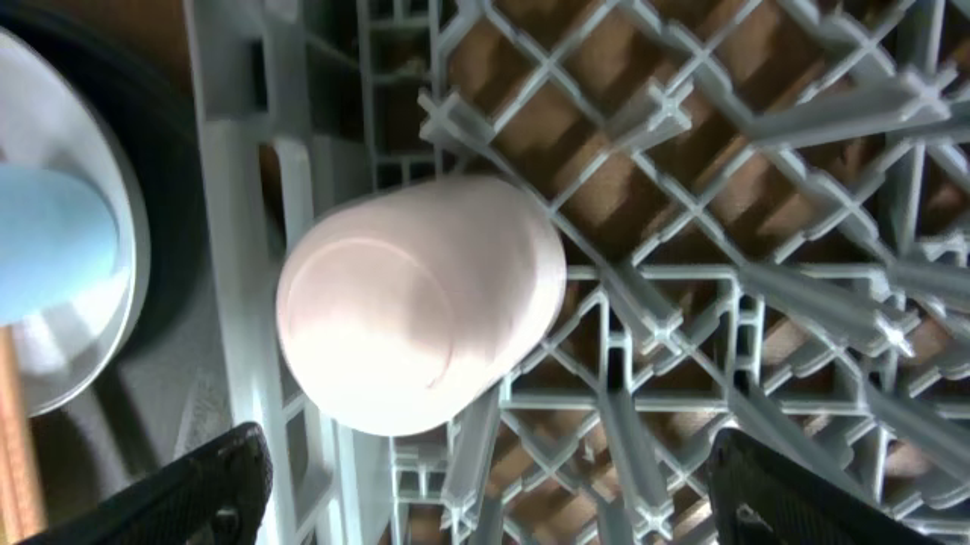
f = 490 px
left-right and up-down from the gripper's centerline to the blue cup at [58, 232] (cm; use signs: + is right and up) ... [-17.0, 0.4]
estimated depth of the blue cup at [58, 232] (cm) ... 19.5
